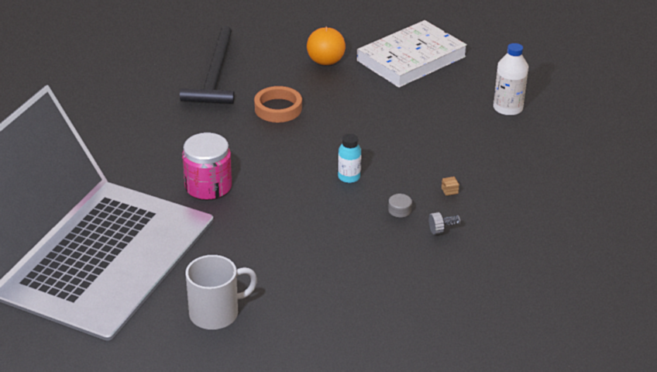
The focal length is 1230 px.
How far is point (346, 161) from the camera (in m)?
2.316
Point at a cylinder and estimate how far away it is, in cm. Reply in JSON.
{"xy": [400, 205], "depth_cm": 225.2}
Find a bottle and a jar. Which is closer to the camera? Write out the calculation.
Bottle: pixel (510, 81), depth: about 248.3 cm
Jar: pixel (207, 166), depth: about 224.8 cm
Compare the depths: 224.8 < 248.3
Closer to the camera: jar
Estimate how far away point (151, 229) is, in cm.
221.1
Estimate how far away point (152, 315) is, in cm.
205.1
